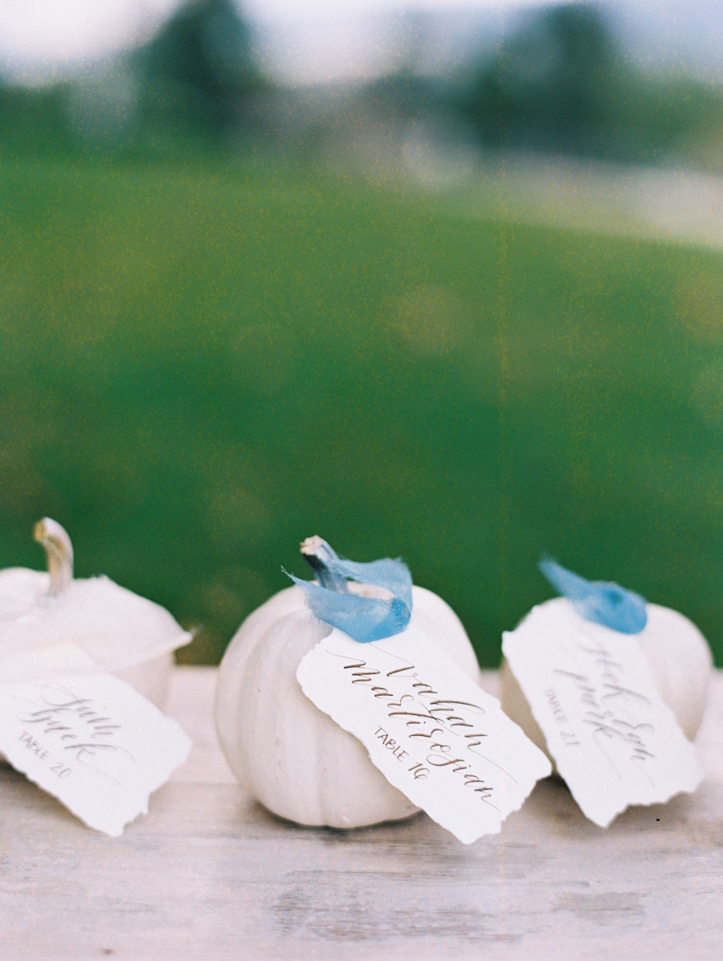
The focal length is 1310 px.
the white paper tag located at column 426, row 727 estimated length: 8 cm
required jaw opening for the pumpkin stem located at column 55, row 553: 1 cm
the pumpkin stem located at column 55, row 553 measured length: 3 cm
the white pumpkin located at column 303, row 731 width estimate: 8 cm
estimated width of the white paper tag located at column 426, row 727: 4 cm
